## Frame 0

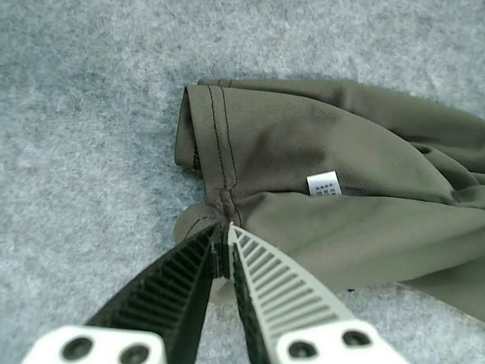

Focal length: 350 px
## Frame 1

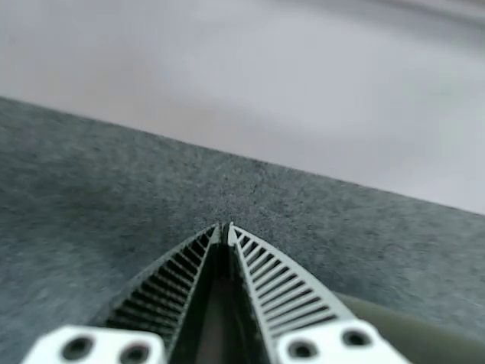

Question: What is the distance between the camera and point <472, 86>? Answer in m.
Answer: 0.354

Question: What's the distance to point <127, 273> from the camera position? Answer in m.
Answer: 0.312

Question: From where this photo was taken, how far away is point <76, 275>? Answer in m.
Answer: 0.302

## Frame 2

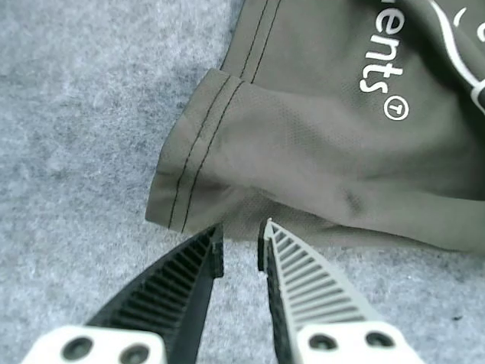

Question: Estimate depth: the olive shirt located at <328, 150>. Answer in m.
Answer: 0.162

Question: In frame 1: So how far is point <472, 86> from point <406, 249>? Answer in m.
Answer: 0.180

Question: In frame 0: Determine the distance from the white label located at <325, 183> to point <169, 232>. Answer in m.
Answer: 0.099

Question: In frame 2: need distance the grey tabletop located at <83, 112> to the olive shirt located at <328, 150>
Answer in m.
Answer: 0.120

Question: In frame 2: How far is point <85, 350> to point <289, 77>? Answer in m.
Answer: 0.141

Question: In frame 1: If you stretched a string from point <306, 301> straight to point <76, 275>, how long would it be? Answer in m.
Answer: 0.272

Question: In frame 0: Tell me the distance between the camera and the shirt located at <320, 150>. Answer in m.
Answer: 0.198

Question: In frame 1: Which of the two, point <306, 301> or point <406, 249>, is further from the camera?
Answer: point <406, 249>

